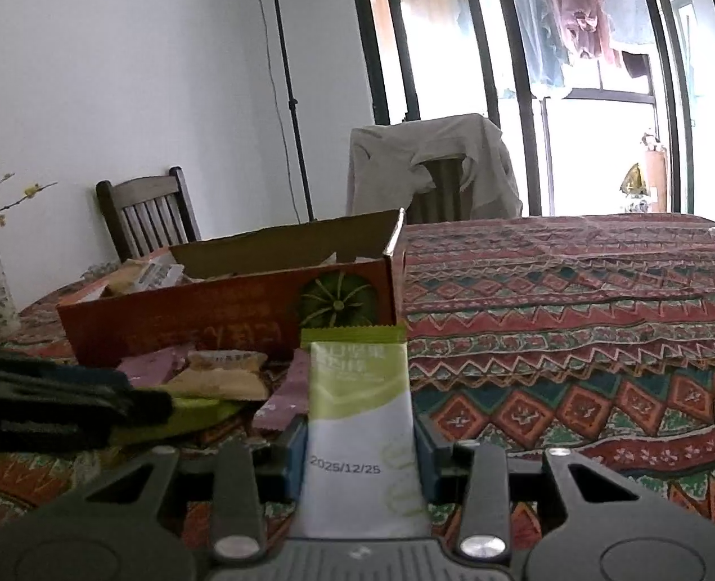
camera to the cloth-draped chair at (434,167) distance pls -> 4 ft
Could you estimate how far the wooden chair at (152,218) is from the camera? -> 4 ft
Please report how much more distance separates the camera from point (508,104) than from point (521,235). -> 4 ft
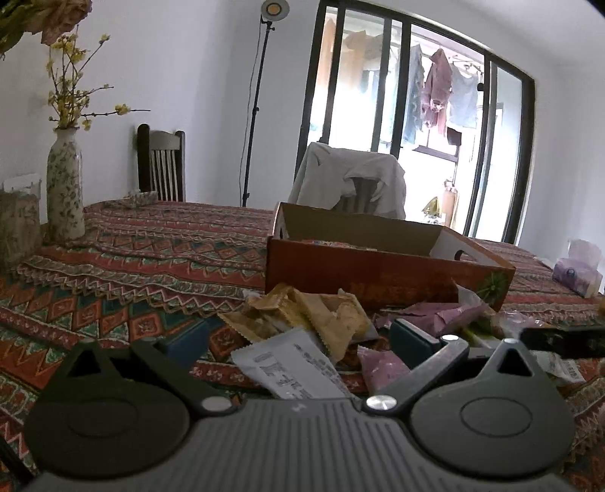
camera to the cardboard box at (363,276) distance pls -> 1 ft
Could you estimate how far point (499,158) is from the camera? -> 8 ft
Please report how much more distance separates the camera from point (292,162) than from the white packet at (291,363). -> 6 ft
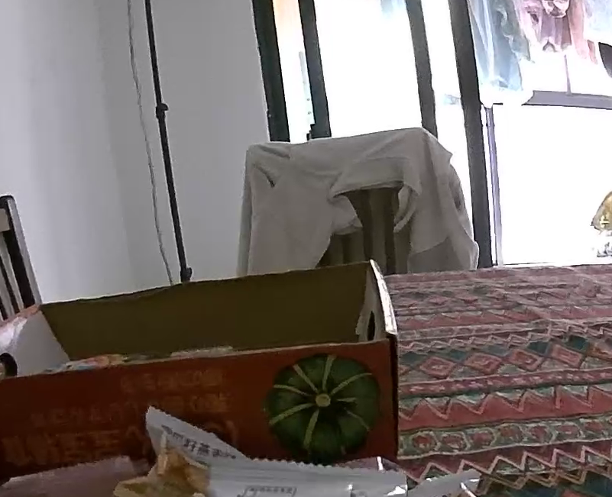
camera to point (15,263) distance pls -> 4 ft
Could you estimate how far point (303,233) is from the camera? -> 4 ft
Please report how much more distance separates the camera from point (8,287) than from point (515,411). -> 3 ft
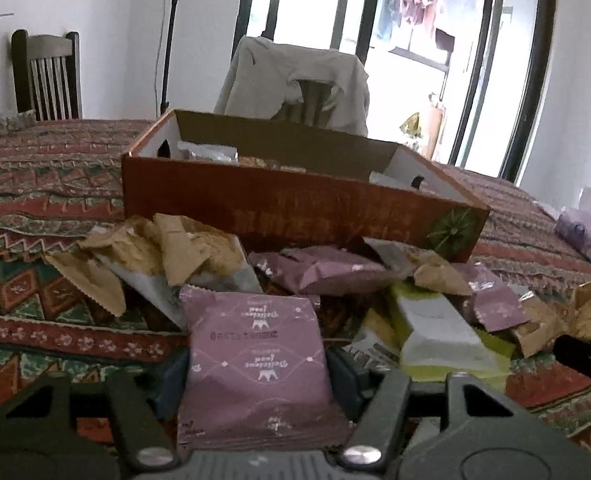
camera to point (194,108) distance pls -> 6 ft
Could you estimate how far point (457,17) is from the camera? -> 8 ft
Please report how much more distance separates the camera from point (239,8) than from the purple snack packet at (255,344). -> 5 ft
